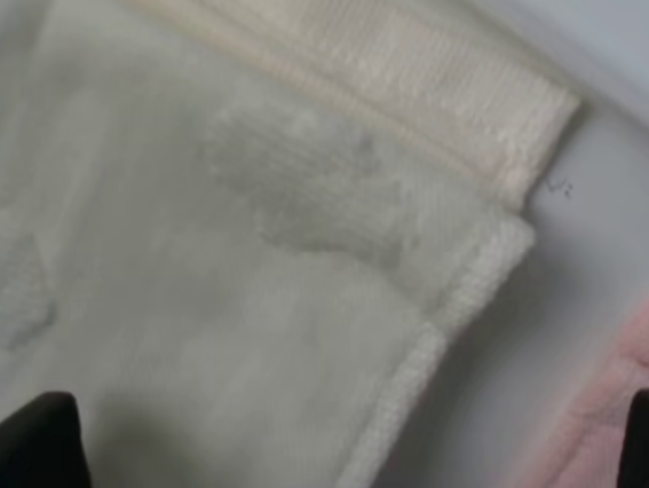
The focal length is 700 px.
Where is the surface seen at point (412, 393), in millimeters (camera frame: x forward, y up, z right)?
(125, -27, 16)

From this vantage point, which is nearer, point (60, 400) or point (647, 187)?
point (60, 400)

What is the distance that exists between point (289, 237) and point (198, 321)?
0.93 inches

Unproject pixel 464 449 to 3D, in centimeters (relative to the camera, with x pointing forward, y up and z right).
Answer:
(14.6, -4.3, 2.9)

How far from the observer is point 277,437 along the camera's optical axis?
0.425ft

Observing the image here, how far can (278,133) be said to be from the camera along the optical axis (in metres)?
0.114

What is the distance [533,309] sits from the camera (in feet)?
0.454

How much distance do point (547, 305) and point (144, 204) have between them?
79 millimetres

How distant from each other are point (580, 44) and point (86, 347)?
4.17 inches

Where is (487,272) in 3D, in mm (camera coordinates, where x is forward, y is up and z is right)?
(116, -5, 27)

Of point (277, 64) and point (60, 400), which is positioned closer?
point (60, 400)

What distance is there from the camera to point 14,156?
4.79 inches

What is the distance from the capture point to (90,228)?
0.406ft

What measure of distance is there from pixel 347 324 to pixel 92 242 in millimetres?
48

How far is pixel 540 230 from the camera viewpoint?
0.135m

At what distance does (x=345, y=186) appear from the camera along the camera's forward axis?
116mm

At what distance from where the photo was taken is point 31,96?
118 mm

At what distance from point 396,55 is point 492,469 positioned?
3.41 inches

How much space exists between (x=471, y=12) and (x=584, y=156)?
0.112 feet

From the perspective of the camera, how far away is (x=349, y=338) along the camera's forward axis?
4.92 inches
